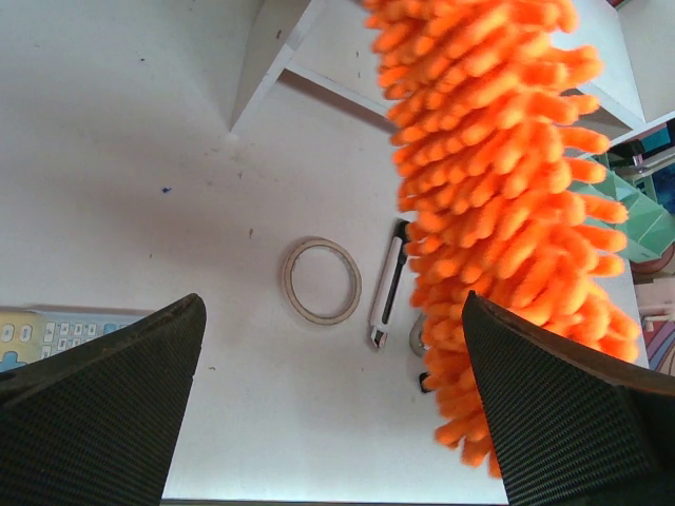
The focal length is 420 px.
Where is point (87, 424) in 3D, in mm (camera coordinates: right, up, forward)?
(-51, -35, 83)

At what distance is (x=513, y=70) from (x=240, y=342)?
0.313 metres

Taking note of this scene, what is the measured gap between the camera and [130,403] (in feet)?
0.324

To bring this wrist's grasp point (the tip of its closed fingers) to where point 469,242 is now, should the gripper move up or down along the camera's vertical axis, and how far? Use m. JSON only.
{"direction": "up", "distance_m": 0.021}

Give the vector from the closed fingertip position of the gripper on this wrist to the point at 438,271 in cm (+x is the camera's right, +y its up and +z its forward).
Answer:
(4.1, 1.0, 1.3)

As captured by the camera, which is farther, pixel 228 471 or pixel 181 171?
pixel 181 171

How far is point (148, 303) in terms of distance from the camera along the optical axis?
34.7 cm

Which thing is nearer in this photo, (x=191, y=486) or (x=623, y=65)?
(x=191, y=486)

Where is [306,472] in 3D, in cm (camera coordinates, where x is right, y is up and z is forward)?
(-2.9, -20.1, 37.6)

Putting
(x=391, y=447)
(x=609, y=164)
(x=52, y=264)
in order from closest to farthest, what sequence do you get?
(x=52, y=264)
(x=391, y=447)
(x=609, y=164)

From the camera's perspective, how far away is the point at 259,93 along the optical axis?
37.8cm

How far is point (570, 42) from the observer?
1.127 ft

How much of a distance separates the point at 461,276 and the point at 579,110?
0.071 m

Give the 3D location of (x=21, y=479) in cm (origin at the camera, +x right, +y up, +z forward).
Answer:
(-5.3, -3.8, 6.9)

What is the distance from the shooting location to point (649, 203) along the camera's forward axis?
2.398ft

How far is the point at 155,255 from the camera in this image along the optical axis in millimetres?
361

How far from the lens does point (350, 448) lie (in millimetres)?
405

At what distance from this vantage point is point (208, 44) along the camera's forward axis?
0.453 metres

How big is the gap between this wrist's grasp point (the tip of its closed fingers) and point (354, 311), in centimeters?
30.8

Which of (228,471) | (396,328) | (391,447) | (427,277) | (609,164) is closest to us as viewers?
(427,277)

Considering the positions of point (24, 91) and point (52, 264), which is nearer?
point (52, 264)

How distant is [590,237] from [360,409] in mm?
332

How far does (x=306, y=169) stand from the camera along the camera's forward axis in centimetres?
47.5

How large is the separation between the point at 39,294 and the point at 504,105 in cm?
33.8

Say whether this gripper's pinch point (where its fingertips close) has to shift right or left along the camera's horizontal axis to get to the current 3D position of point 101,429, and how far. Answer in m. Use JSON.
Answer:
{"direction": "left", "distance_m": 0.049}

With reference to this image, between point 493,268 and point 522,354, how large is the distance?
0.056 m

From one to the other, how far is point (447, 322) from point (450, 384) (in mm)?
24
